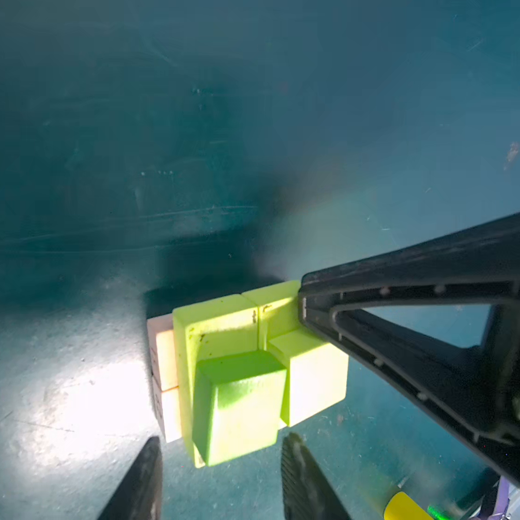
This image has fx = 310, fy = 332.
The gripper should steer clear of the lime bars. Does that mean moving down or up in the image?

down

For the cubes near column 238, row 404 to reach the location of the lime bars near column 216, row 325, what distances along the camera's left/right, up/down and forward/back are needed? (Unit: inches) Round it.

0 left / 1 up / 0 forward

